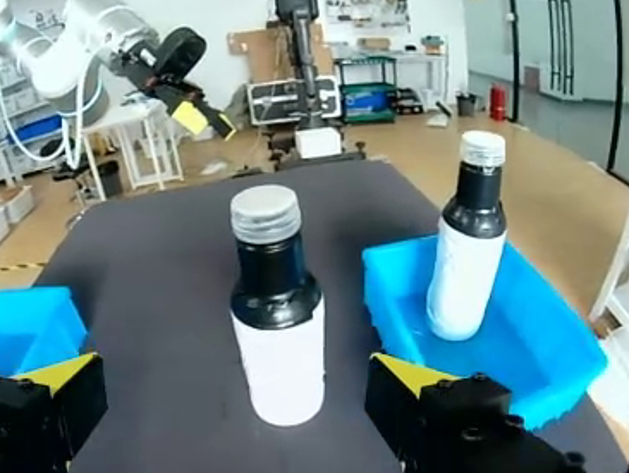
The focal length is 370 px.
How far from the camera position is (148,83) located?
1.297 ft

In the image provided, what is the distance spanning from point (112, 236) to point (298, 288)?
495 mm

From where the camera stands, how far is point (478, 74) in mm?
4203

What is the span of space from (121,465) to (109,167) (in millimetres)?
2808

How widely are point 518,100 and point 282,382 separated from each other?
4.518 m

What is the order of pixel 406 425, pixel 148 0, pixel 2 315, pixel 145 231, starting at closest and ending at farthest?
pixel 406 425
pixel 2 315
pixel 145 231
pixel 148 0

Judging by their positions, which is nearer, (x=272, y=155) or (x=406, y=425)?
(x=406, y=425)

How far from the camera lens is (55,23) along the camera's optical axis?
2920 mm

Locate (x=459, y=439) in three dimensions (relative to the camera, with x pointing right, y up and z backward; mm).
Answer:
(34, -45, -68)

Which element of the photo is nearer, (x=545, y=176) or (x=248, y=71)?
(x=545, y=176)

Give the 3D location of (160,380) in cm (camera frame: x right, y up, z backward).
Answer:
(-14.9, -14.6, -31.9)

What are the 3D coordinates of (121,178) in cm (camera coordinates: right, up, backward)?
(-170.5, 53.0, -288.7)

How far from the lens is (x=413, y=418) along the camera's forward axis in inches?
3.34

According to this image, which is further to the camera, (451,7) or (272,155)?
(451,7)

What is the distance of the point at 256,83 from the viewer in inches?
141.56

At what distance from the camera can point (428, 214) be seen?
58.6 centimetres

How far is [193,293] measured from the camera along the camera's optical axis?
1.457ft

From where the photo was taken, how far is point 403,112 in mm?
4146

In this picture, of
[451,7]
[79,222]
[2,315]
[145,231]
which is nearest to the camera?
[2,315]

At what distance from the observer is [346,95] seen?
3845 millimetres

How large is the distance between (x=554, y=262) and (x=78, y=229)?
2.050 metres

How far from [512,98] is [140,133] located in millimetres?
4142

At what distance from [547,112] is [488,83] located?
106.9cm
